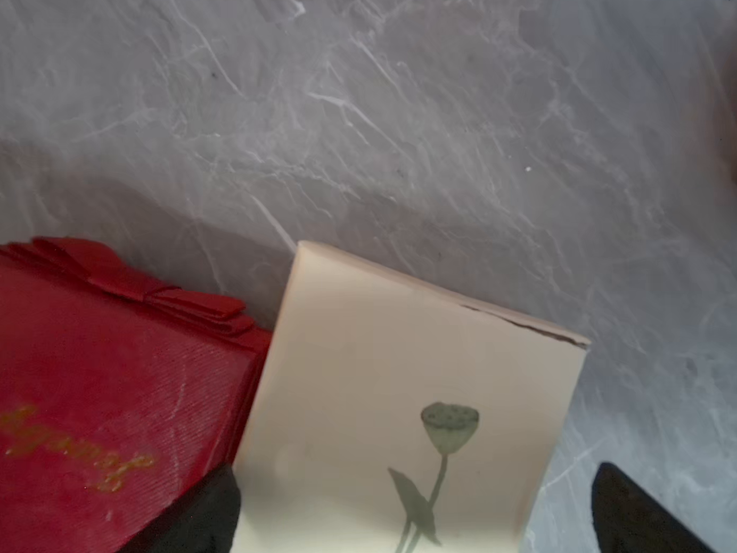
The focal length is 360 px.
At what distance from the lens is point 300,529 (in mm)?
105

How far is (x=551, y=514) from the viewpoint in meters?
0.134

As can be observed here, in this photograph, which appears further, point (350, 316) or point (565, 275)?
point (565, 275)

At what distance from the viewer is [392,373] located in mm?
101

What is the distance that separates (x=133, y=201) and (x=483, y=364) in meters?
0.137

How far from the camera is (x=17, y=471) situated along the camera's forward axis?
115 mm

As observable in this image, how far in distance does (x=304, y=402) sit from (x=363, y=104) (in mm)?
99

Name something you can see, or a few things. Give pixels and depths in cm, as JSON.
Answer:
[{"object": "cream box", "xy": [383, 365], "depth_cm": 10.1}]

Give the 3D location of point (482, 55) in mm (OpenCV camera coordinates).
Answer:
(43, -77, 129)

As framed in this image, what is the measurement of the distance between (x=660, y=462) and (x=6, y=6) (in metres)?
0.293

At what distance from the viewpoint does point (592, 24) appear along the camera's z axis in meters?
0.124

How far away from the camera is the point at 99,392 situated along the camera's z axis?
0.111 meters

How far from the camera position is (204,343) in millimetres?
107

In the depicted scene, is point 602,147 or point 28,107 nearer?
point 602,147

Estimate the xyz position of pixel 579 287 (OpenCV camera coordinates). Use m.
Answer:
(0.082, 0.004, 0.129)

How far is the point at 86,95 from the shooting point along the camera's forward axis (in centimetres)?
14.5

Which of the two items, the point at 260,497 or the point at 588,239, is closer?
the point at 260,497
